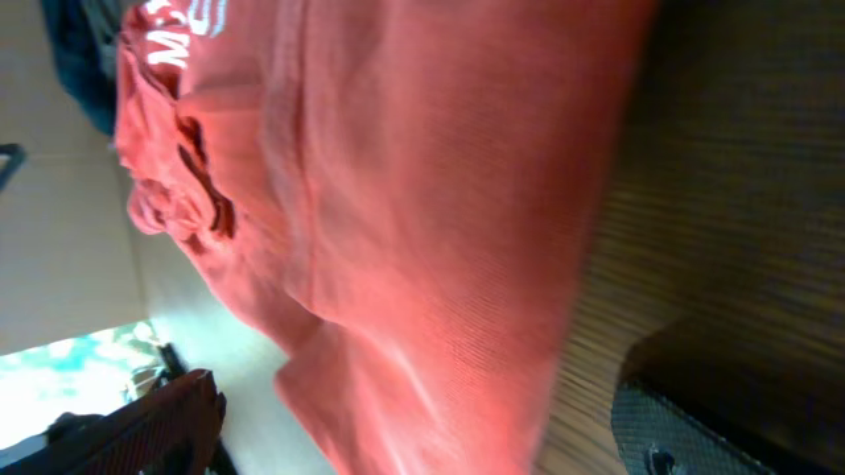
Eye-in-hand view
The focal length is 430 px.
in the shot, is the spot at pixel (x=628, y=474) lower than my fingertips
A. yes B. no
A
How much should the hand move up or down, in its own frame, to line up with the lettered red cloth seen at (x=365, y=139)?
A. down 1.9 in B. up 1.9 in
B
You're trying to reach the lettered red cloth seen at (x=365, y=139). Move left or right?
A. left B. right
A
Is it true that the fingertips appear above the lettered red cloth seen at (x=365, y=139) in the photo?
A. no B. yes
A
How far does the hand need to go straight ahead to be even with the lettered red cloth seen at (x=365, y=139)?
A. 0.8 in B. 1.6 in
B
